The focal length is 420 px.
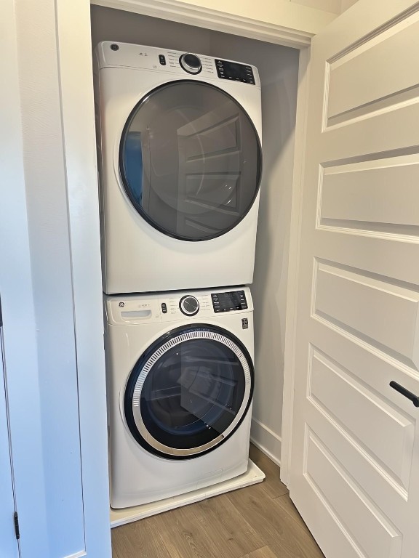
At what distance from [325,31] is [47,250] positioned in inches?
47.2

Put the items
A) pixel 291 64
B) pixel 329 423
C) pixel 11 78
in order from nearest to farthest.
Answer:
1. pixel 11 78
2. pixel 329 423
3. pixel 291 64

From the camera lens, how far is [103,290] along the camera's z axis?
5.54 feet

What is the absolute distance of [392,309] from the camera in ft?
3.89

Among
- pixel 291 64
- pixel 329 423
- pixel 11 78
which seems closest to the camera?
pixel 11 78

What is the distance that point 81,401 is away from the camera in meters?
1.36

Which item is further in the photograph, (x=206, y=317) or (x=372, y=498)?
(x=206, y=317)

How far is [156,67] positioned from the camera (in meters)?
1.54

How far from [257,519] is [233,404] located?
47cm

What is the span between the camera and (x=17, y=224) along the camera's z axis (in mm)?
1199

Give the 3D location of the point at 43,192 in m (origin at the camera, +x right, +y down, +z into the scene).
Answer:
(-0.48, -0.25, 1.22)

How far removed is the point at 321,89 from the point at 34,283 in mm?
1187

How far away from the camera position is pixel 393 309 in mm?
1180

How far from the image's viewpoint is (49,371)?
51.8 inches

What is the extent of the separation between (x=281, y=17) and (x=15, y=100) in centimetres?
96

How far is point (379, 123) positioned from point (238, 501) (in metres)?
1.62

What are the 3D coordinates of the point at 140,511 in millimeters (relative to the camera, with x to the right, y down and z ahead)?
(-290, 972, 1751)

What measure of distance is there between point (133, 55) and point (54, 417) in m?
1.28

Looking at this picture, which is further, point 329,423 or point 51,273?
point 329,423

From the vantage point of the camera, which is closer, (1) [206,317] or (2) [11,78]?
(2) [11,78]

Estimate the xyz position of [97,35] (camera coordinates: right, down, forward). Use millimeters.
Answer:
(-516, -1129, 1942)

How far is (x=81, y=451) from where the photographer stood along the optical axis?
1.39 metres

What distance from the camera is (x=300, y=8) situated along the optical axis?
1518 mm
